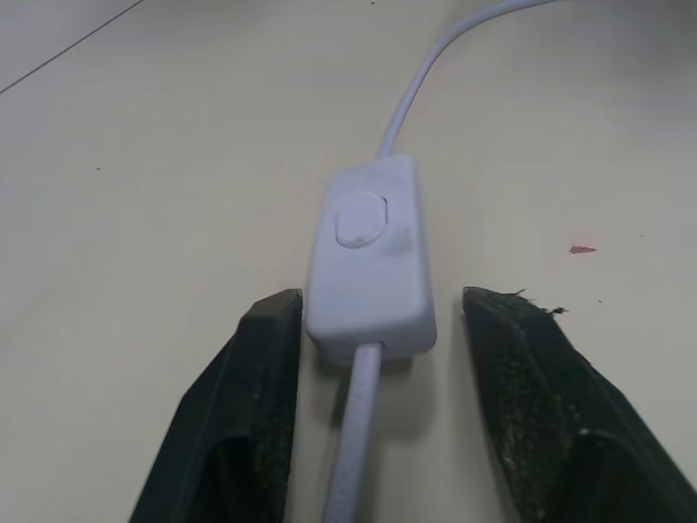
**At what distance from the camera does the spot at pixel (x=565, y=272) appear?**
The distance from the camera to the spot at pixel (x=565, y=272) comes out to 4.3 in.

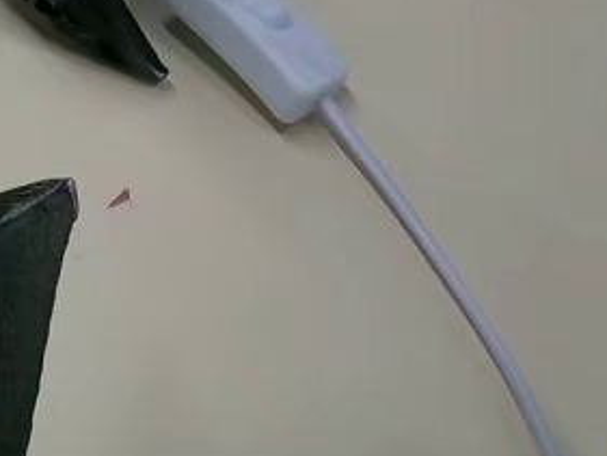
**At what distance from the camera does the spot at pixel (x=191, y=245) appear?**
The distance from the camera to the spot at pixel (x=191, y=245) comes out to 8.4 in.

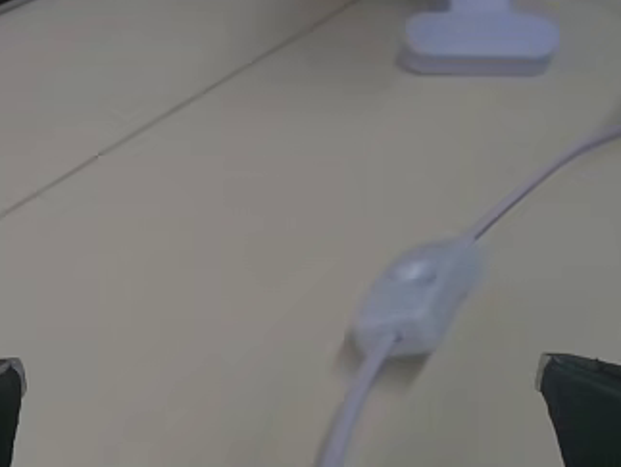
**At what distance from the camera does the spot at pixel (x=441, y=391) appear?**
The distance from the camera to the spot at pixel (x=441, y=391) comes out to 9.0 in.

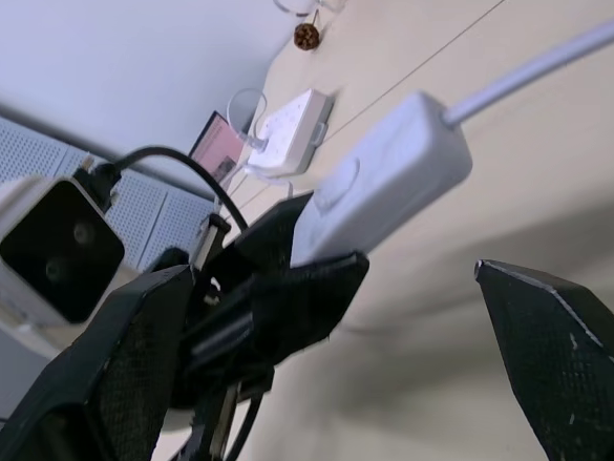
**At what distance from the camera does the spot at pixel (x=12, y=147) appear?**
The distance from the camera to the spot at pixel (x=12, y=147) comes out to 38.6 in.

